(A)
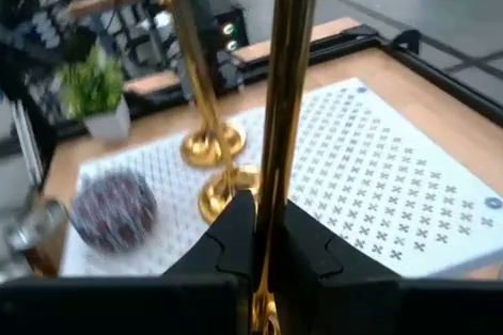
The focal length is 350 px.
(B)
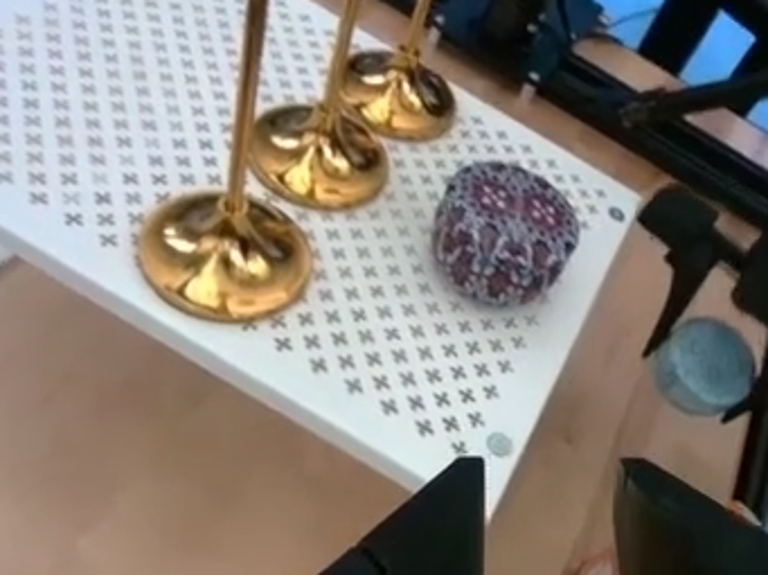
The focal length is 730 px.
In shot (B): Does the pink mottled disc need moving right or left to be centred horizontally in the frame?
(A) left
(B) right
A
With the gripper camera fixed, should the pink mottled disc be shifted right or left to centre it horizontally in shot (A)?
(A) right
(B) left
A
